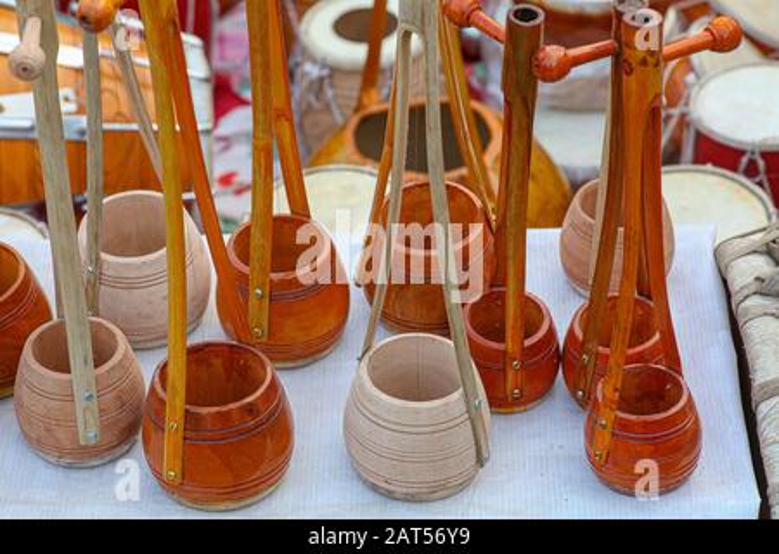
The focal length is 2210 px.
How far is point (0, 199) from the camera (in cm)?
288.7
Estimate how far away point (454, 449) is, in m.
2.065
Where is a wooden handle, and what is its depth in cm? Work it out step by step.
Pixel: (516, 182)
Edges: (509, 397), (523, 6)
Size in pixels = √((523 - 509)² + (397 - 6)²) = 391 px
True size ≈ 36.0 cm
Depth = focal length × true size / size in pixels = 2210 × 36.0 / 391 = 203.5 cm
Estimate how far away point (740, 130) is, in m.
2.969
